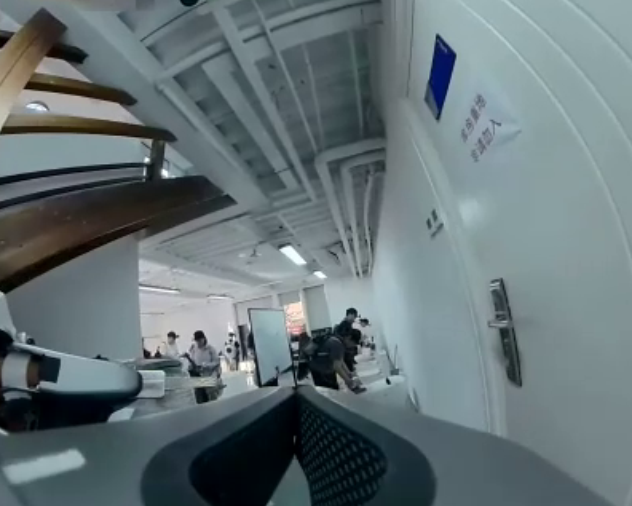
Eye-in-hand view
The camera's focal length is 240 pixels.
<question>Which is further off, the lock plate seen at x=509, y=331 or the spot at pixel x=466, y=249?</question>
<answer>the spot at pixel x=466, y=249</answer>
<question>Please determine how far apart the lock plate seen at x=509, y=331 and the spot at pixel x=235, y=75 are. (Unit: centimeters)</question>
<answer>170.9 centimetres</answer>
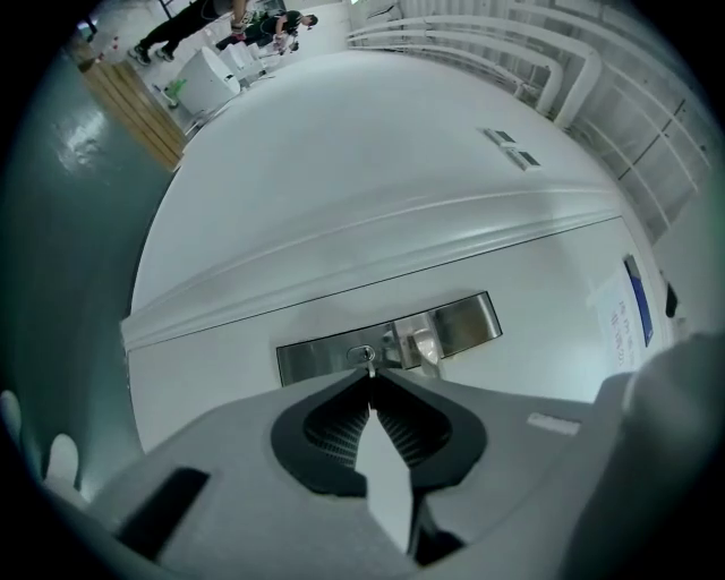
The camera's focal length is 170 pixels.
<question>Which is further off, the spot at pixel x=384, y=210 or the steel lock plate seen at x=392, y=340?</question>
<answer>the spot at pixel x=384, y=210</answer>
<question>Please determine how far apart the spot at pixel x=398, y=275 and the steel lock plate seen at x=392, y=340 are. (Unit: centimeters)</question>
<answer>9.0 centimetres</answer>
